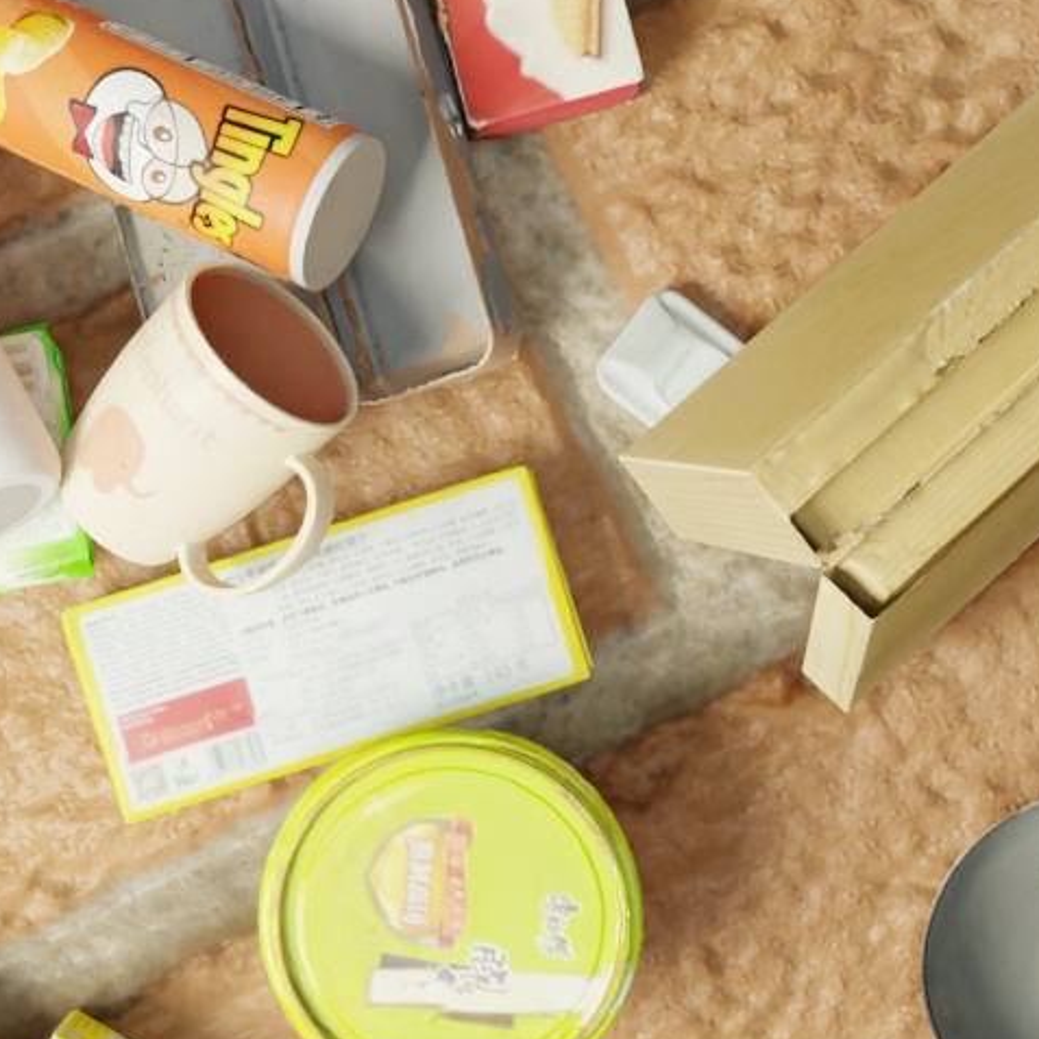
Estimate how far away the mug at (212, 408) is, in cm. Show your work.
Endpoints: (290, 290), (121, 558)
Real span ≈ 12.2 cm
Apparent span = √((290 − 121)² + (558 − 290)²) = 317 px
Focal length ≈ 2000 px
Distance = focal length × real span ÷ apparent span = 2000 × 12.2 ÷ 317 = 77.0 cm
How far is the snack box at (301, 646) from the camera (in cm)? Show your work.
Endpoints: (90, 716), (561, 566)
Real span ≈ 20.3 cm
Apparent span = √((561 − 90)² + (716 − 566)²) = 494 px
Distance = focal length × real span ÷ apparent span = 2000 × 20.3 ÷ 494 = 82.2 cm
